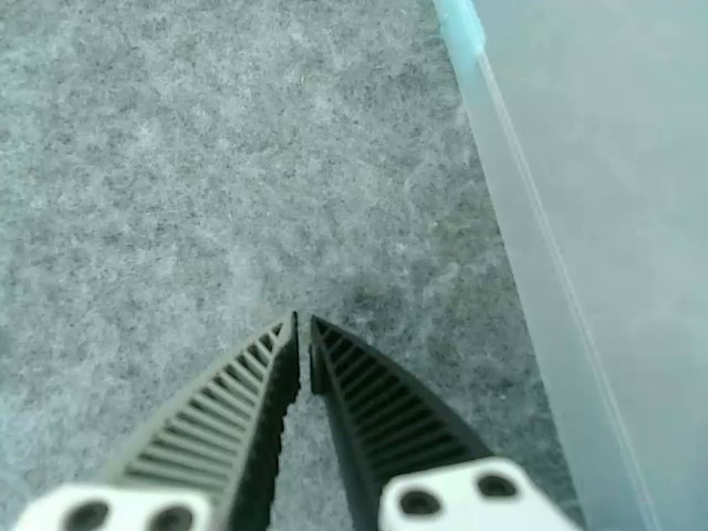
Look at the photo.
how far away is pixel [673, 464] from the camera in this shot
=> 13.4 cm.
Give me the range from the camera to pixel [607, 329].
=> Around 14.4 cm.
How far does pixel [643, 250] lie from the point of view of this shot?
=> It's about 14.9 cm away.
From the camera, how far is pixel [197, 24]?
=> It's about 17.8 cm away.
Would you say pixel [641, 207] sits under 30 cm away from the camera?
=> yes
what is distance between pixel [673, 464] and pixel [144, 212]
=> Approximately 17.1 cm.
